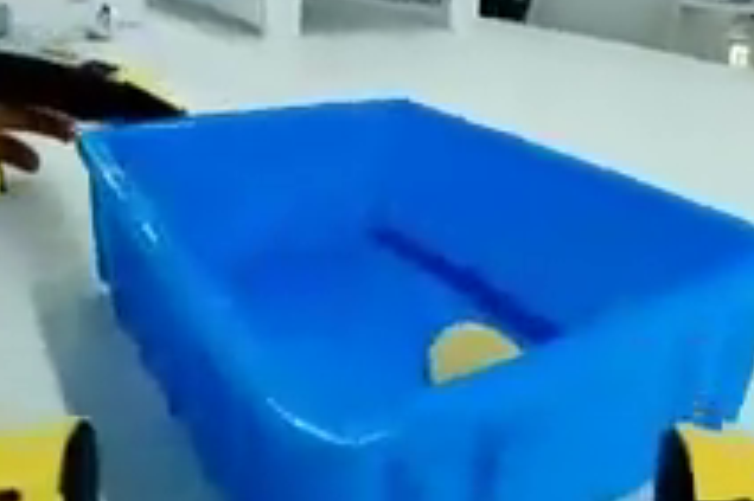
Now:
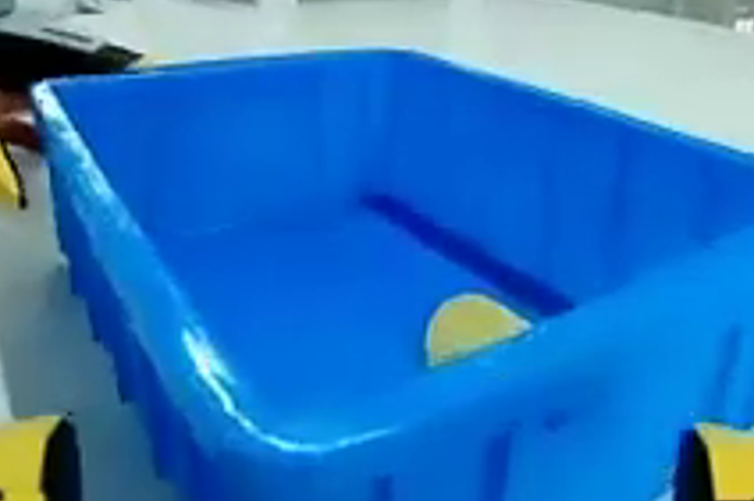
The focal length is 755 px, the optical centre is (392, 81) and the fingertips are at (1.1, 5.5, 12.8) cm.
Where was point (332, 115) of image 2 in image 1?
[345, 159]
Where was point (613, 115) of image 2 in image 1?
[596, 168]
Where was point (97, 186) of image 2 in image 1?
[140, 221]
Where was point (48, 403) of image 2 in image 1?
[102, 410]
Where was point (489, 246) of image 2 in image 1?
[486, 278]
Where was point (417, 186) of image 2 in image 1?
[421, 223]
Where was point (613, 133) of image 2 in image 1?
[594, 183]
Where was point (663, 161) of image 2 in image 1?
[637, 209]
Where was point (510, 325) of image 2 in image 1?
[504, 350]
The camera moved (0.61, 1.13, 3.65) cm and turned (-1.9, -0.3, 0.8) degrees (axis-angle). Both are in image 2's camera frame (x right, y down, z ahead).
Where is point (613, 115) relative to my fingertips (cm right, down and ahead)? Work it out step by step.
In image 1: (596, 168)
Lens distortion: too large to triangulate
Depth by eye ≈ 23.8 cm
Right of the camera ≈ 7.2 cm
Down from the camera ≈ 1.1 cm
Offset = (right, down, depth) - fingertips = (7.2, 1.1, 23.8) - (1.1, 5.5, 12.8) = (6.1, -4.4, 11.0) cm
Would the fingertips close on that exact spot? no
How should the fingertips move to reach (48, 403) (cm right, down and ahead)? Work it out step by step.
In image 1: (102, 410)
Lens distortion: too large to triangulate
Depth by eye ≈ 19.1 cm
Right of the camera ≈ -10.2 cm
Down from the camera ≈ 9.5 cm
Offset = (right, down, depth) - fingertips = (-10.2, 9.5, 19.1) - (1.1, 5.5, 12.8) = (-11.3, 4.0, 6.3) cm
Would the fingertips close on that exact spot? no
